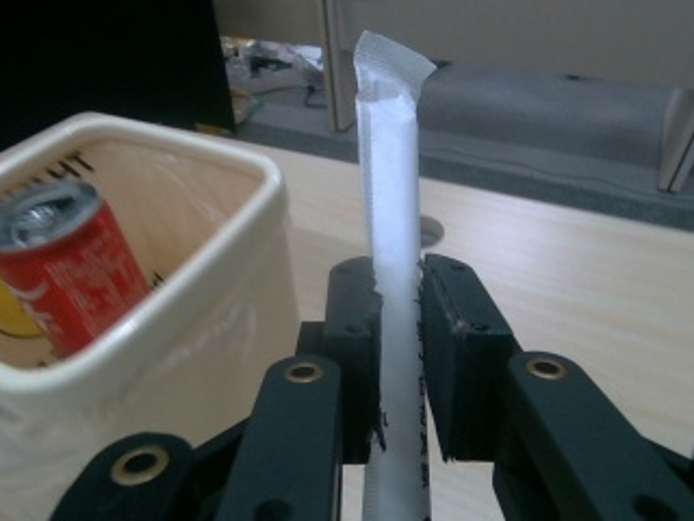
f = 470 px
The image puts the white paper-wrapped straw at (391, 261) at a depth of 9.8 cm.
The z-distance from the camera to the tub at (209, 326) is 20.8 cm.
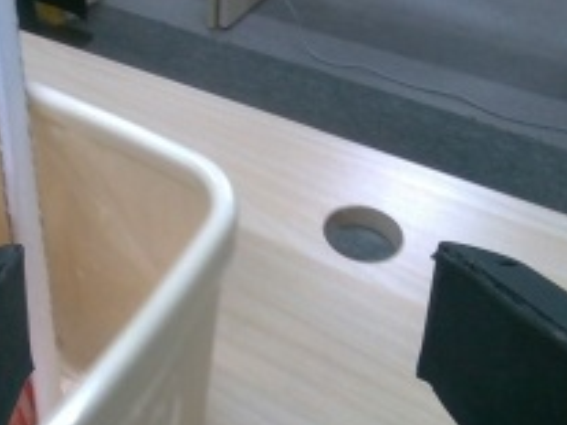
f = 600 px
The image puts the spot at (379, 34) at a depth of 195.7 cm.
The z-distance from the camera to the cream square tub at (141, 360) is 15.6 cm.
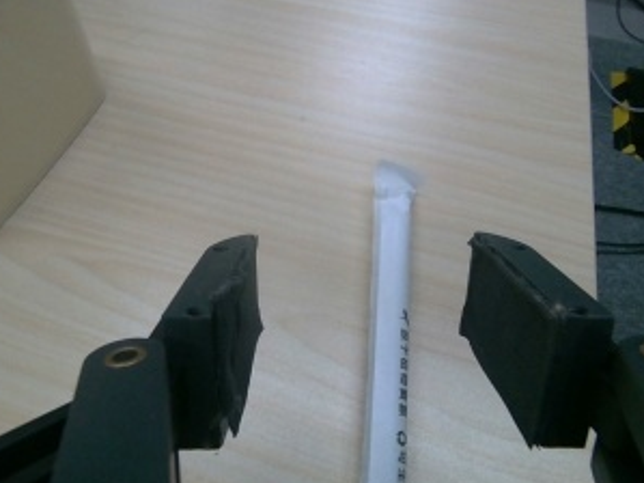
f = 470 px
The image puts the wrapped straw at (390, 322) at a depth of 18.9 cm.
The z-distance from the camera to the spot at (1, 37) is 18.5 cm.
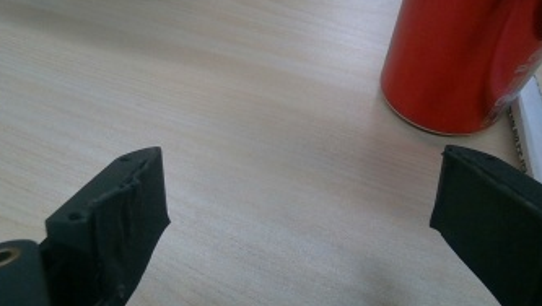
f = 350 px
The image puts the stick at (541, 139) at a depth of 14.4 cm.
The z-distance from the camera to the can at (485, 31) is 11.8 cm.
